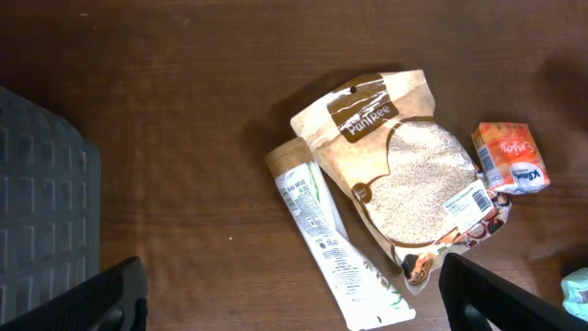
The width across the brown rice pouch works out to 131 millimetres.
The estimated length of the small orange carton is 80 millimetres.
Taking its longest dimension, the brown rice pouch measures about 224 millimetres.
